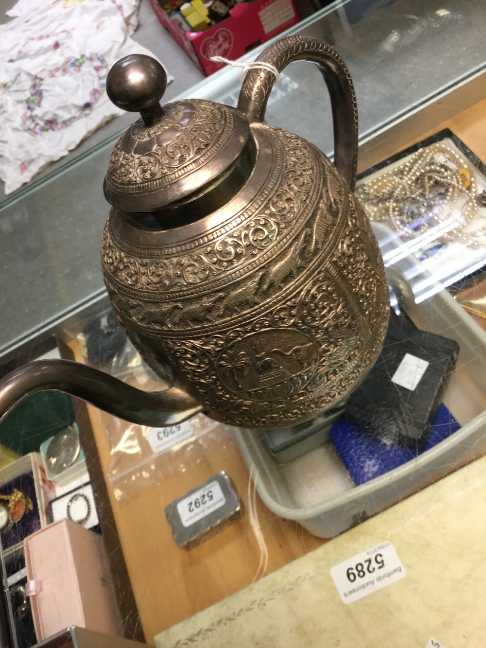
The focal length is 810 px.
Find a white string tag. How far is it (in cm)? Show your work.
Pixel: (249, 65)
Edges: (211, 58), (279, 72)
Size in the image = sqrt((279 - 211)^2 + (72 - 58)^2) = 69 px
Real size: about 4.2 cm
Distance = focal length * real size / size in the image = 810 * 4.2 / 69 = 49.3 cm
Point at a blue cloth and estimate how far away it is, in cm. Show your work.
Pixel: (381, 453)
Edges: (339, 455), (459, 428)
Size in the image = sqrt((459 - 339)^2 + (455 - 428)^2) = 123 px
Real size: about 8.6 cm
Distance = focal length * real size / size in the image = 810 * 8.6 / 123 = 56.6 cm
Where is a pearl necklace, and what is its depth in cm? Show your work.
Pixel: (425, 196)
Edges: (358, 198), (475, 193)
Size in the image = sqrt((475 - 358)^2 + (198 - 193)^2) = 117 px
Real size: about 10.2 cm
Distance = focal length * real size / size in the image = 810 * 10.2 / 117 = 70.6 cm
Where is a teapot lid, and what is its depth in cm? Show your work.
Pixel: (168, 141)
Edges: (124, 58), (196, 197)
Size in the image = sqrt((196 - 124)^2 + (197 - 58)^2) = 157 px
Real size: about 8.0 cm
Distance = focal length * real size / size in the image = 810 * 8.0 / 157 = 41.3 cm
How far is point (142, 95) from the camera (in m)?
0.404
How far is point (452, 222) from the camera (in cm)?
68.1
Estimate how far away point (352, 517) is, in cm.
54.9
